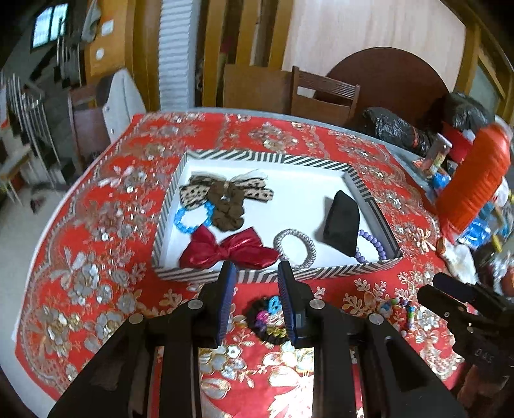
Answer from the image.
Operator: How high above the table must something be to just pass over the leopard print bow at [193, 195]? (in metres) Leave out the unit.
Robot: 0.030
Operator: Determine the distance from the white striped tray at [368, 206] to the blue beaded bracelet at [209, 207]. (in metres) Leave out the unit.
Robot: 0.269
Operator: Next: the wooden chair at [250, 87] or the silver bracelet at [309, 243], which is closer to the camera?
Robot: silver bracelet
